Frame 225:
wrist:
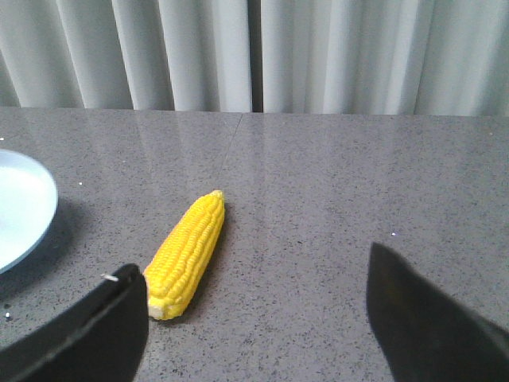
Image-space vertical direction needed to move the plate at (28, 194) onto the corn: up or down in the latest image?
Down
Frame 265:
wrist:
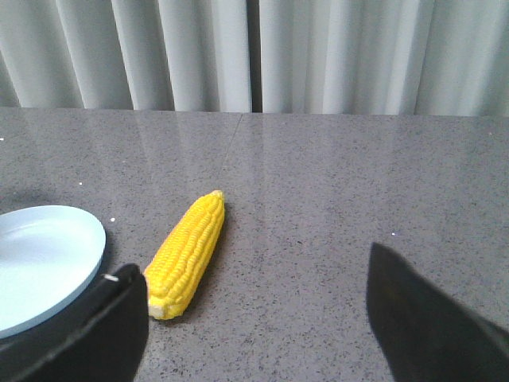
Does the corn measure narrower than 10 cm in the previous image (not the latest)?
Yes
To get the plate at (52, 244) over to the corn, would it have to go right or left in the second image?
Right
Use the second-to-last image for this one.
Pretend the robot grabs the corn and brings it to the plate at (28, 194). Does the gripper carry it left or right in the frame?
Left
